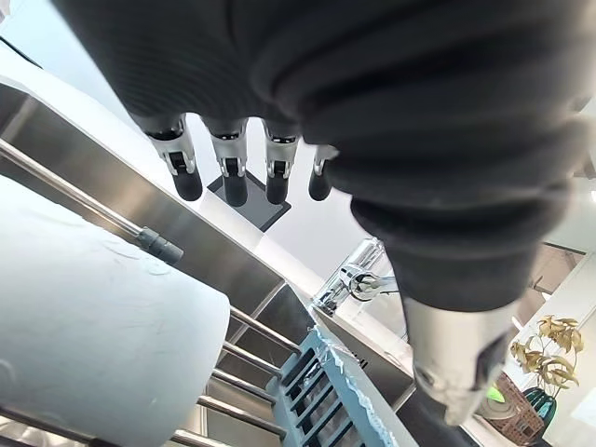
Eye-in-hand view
<question>Camera-wise, pixel (245, 98) or the cup at (92, 327), which is closer?</question>
<answer>cup at (92, 327)</answer>
<question>whether pixel (418, 247) is farther from the viewer than pixel (224, 330)
Reply YES or NO.</question>
<answer>NO</answer>
<question>Distance of pixel (62, 213) from the lens? Give it in cm. Number only.</question>
<answer>7.6</answer>
<question>How much deeper does pixel (278, 153) sit in the image than pixel (420, 56)? Give it in cm. Number only.</question>
<answer>13.0</answer>
<question>Using depth, how far is the cup at (92, 327) from pixel (224, 330)? Give it in cm. Number only.</question>
<answer>3.7</answer>
